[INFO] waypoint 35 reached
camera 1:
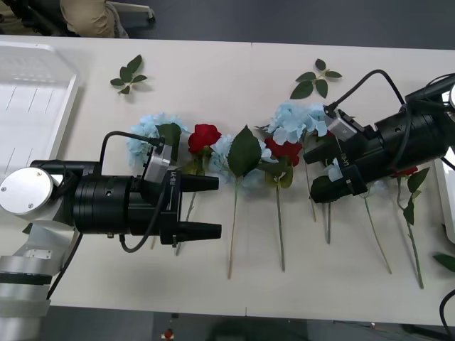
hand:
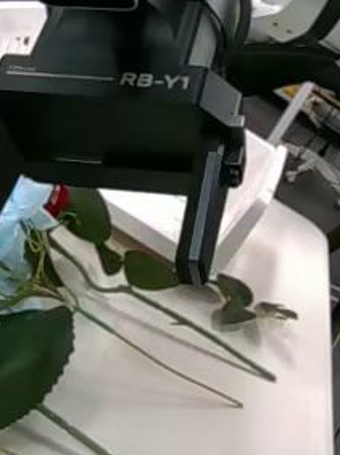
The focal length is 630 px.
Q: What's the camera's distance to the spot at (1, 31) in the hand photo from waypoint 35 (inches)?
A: 29.3 in
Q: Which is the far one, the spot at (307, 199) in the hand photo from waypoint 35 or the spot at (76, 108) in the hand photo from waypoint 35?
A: The spot at (307, 199) in the hand photo from waypoint 35
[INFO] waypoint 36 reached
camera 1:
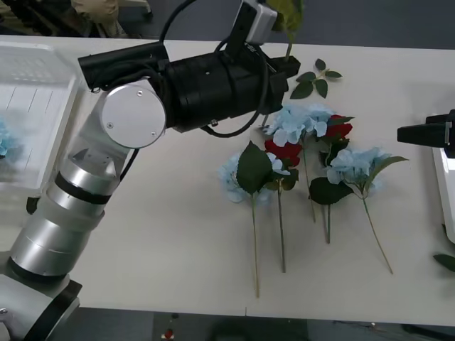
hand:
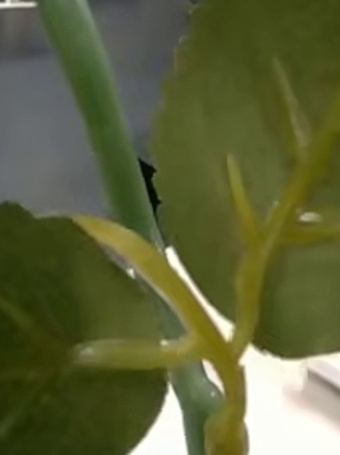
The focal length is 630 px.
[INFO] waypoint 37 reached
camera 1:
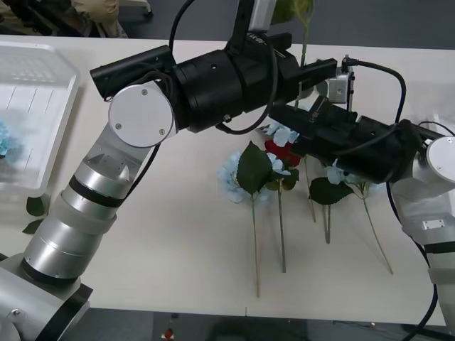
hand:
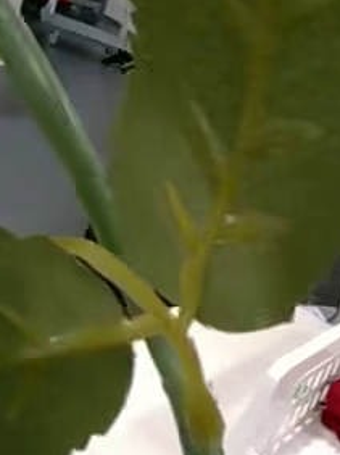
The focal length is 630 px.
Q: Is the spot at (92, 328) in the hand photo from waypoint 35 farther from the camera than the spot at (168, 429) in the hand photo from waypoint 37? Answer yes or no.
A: No
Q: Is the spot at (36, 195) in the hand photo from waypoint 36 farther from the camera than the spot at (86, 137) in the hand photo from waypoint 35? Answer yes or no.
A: Yes
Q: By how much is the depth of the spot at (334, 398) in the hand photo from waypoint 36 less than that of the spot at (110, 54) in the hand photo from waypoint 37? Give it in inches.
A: 202.4 in
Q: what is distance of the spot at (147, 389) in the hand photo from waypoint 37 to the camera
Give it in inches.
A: 27.1 in
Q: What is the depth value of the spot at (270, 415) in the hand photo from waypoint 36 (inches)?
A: 22.3 in
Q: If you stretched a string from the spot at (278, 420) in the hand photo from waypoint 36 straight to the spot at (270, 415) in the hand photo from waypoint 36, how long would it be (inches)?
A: 0.3 in
